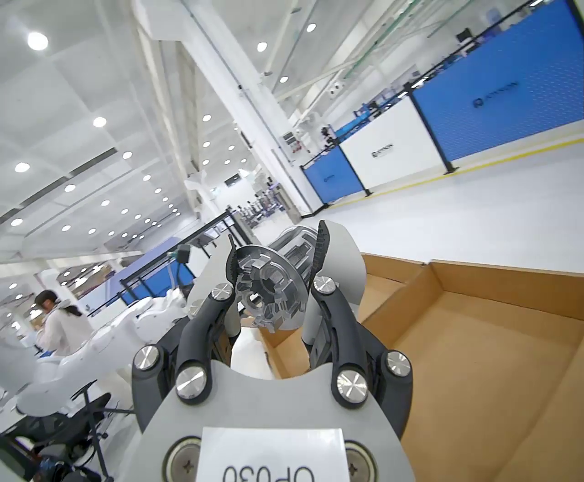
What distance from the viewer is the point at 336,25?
15.236 ft

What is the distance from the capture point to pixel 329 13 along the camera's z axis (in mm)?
4394

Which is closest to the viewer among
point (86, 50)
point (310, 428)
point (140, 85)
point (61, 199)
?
point (310, 428)

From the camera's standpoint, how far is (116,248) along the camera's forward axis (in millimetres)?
6013

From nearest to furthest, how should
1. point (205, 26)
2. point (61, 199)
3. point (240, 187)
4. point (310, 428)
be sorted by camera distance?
point (310, 428) < point (205, 26) < point (61, 199) < point (240, 187)

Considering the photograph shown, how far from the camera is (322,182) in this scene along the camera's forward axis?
468.4cm

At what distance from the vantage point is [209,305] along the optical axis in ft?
0.275

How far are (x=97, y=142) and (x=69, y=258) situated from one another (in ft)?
10.589

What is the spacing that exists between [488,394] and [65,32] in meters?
4.375

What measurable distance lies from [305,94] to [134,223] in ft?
19.175

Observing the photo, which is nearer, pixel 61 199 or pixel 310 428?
pixel 310 428

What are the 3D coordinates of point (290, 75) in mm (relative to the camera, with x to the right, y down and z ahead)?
(254, -4134, 5601)

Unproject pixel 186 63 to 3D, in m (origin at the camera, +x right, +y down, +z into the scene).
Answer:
(-1.654, -3.054, 3.801)

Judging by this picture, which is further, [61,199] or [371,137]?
[61,199]

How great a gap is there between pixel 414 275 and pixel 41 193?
589.1cm

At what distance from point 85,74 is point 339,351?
4.570m

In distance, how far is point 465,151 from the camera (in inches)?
96.25

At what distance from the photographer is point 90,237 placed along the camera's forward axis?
5.765m

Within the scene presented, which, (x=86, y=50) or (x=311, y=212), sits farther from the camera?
(x=311, y=212)

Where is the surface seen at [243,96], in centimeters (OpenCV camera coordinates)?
(-68.1, -257.5, 404.7)

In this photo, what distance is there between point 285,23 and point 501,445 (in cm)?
575.8

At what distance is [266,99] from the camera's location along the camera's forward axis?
4.143 m

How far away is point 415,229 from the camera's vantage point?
2.013m
